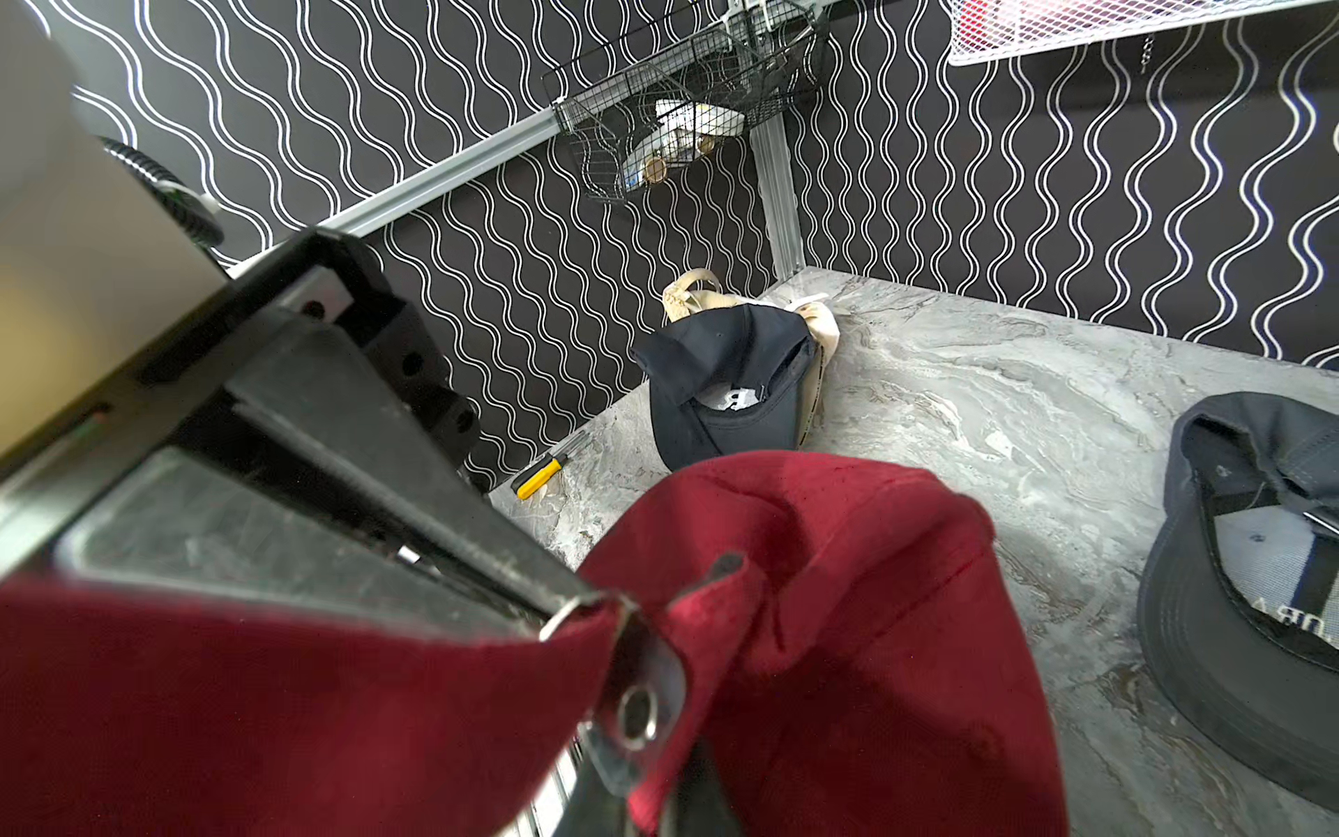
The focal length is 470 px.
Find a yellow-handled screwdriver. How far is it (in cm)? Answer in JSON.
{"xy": [537, 475], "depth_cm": 70.2}
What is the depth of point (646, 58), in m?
0.684
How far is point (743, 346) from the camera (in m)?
0.581
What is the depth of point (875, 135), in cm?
68.9
